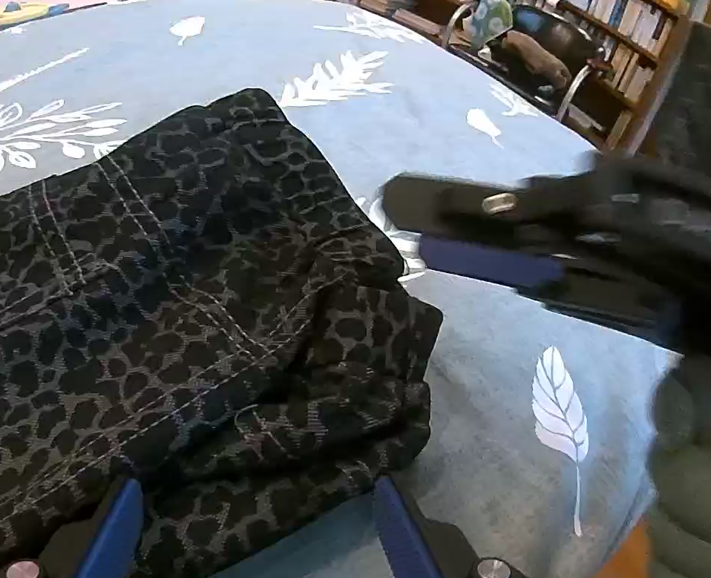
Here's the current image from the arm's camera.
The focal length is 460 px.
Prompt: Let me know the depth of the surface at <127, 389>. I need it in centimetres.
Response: That's 11.9 centimetres.

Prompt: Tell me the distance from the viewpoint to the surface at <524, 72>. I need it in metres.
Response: It's 1.379 metres away.

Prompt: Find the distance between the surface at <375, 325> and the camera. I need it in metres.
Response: Estimated at 0.153 metres.

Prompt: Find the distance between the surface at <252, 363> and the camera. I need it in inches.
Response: The surface at <252, 363> sits about 5.2 inches away.

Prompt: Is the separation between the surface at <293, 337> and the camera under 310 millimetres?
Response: yes

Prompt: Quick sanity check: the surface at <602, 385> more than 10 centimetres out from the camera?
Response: yes

